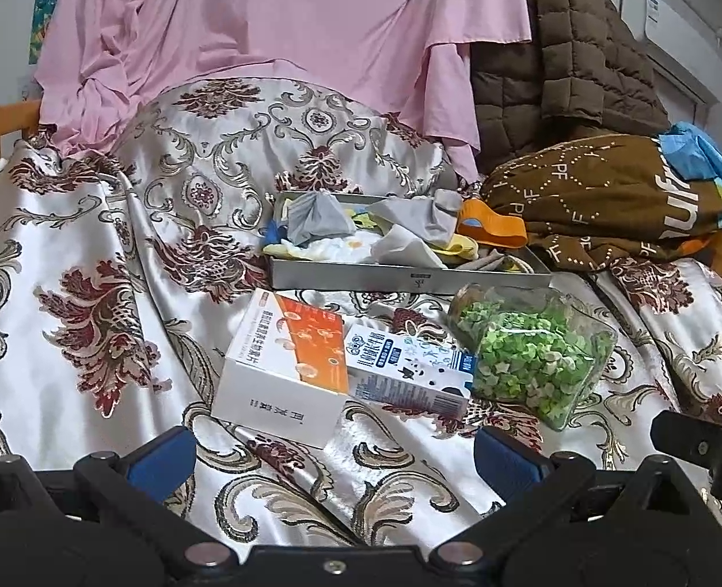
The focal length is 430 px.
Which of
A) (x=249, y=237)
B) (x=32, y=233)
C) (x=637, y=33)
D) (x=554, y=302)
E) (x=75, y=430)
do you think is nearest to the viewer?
(x=75, y=430)

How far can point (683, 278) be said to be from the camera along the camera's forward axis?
1.456ft

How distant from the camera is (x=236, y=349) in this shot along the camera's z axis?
238mm

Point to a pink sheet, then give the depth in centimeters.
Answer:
[284, 22], 91.0 centimeters

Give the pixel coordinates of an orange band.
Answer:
[491,223]

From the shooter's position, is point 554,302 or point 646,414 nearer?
point 646,414

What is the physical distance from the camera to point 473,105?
0.855m

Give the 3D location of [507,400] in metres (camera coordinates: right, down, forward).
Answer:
(0.126, 0.089, 0.346)

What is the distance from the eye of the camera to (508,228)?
0.526 meters

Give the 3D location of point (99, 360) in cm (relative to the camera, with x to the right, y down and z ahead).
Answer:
(-14.9, 3.6, 21.1)

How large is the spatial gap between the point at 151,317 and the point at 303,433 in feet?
0.533

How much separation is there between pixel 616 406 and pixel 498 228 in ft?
0.888

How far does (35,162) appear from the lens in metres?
0.438

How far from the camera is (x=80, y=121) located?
64.8cm

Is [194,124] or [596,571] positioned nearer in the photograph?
[596,571]

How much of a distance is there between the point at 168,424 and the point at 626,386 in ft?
1.315

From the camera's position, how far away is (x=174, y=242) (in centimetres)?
46.7

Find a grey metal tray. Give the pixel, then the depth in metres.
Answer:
[406, 275], 0.465 metres

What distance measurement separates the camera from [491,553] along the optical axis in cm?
5.7

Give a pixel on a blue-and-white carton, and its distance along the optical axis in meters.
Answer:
(406, 367), 0.323 meters

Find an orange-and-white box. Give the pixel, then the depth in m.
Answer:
(284, 367), 0.240 m

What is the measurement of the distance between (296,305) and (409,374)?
0.334 feet
